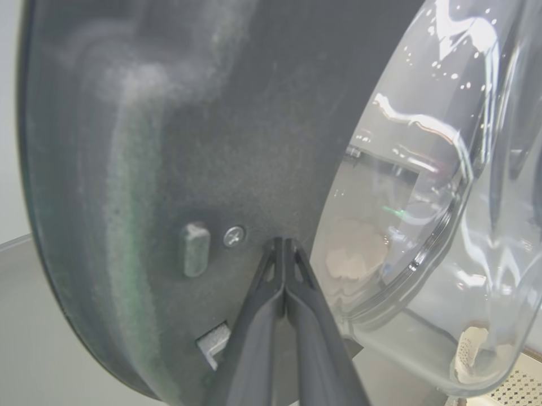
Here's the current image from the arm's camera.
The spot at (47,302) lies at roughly 19.3 in from the camera.
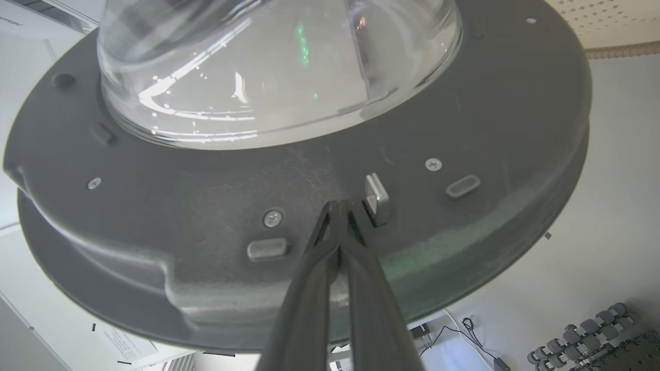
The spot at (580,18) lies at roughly 10.5 in from the camera.
